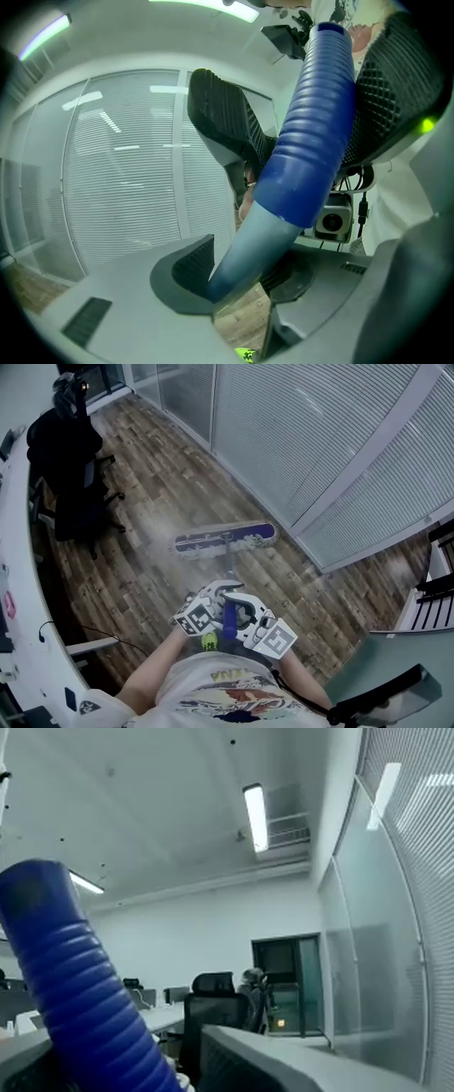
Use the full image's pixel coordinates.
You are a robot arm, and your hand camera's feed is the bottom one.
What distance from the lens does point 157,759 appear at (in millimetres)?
2259

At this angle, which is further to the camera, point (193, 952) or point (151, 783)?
point (193, 952)

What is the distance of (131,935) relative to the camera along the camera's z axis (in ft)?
14.929

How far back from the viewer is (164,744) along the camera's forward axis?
213.8 cm

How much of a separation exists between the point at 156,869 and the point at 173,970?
81.60 inches

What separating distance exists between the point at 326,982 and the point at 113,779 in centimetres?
440.2

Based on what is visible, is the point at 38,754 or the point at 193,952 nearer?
the point at 38,754

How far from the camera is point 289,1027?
3.895 m

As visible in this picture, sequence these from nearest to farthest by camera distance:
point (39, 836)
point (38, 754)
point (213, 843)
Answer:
point (38, 754), point (39, 836), point (213, 843)

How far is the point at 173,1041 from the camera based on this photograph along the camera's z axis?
1913 millimetres

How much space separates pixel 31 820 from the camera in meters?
2.163

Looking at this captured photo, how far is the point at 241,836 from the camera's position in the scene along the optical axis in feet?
12.714

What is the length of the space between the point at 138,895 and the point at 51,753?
132.69 inches

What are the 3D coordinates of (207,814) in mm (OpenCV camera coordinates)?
(-227, -1472, 3271)

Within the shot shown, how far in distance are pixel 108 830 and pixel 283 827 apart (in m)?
2.932

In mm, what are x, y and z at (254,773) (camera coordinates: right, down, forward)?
(478, -1845, 2866)

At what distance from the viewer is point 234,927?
4344 mm
